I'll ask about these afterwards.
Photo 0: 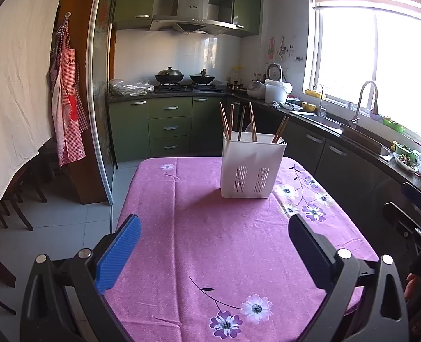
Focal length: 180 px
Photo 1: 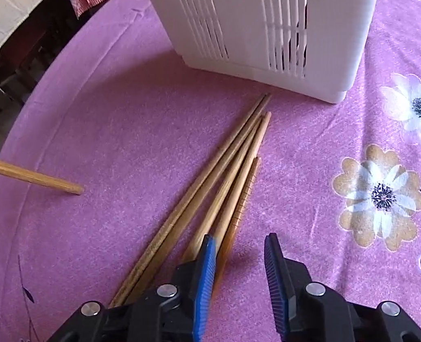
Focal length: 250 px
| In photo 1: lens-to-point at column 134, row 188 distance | 6.6 inches |
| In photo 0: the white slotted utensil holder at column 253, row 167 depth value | 16.0 inches |
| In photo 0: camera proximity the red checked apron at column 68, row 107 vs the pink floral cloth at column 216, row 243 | the pink floral cloth |
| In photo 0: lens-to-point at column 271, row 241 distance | 13.4 inches |
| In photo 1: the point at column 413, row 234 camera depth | 4.2 inches |
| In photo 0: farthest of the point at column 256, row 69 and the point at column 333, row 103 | the point at column 256, row 69 |
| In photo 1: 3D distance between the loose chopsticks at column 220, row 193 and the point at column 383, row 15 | 9.9 inches |
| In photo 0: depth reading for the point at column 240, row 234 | 14.0 inches |
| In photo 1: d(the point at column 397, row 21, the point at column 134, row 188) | 11.8 inches |
